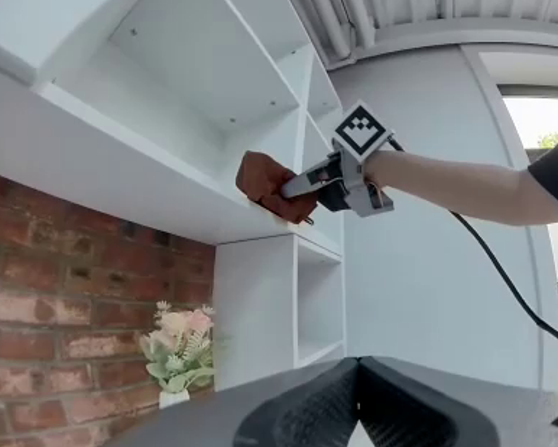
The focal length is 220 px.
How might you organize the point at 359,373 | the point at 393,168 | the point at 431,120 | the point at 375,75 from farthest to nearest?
the point at 375,75 → the point at 431,120 → the point at 393,168 → the point at 359,373

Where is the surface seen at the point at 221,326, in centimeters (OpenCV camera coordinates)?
(-14.1, 23.0, 48.9)

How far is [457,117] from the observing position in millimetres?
873

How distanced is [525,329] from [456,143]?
948mm

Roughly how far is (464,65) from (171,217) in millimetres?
1763

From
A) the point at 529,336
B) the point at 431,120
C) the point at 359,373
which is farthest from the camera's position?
the point at 431,120

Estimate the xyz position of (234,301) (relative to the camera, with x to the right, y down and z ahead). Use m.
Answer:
(-0.103, 0.169, 0.482)

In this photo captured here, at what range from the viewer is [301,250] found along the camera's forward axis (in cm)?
51.4

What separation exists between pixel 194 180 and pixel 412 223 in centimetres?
90.8

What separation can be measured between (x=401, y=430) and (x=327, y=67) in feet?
5.608

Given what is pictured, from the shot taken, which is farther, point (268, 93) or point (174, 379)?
point (268, 93)

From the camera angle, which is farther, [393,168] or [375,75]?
[375,75]

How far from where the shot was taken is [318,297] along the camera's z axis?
0.654 m

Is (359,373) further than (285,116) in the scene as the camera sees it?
No

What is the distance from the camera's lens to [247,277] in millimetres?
478

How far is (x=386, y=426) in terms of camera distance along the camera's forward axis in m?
0.062

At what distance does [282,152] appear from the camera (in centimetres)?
50.3

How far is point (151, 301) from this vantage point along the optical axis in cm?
48.4

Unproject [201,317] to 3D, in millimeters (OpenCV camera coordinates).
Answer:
(-137, 153, 361)

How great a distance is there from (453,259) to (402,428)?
0.938 m

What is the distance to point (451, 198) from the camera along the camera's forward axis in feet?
0.773

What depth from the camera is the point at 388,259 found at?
0.870 metres

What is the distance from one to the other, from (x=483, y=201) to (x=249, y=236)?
432mm
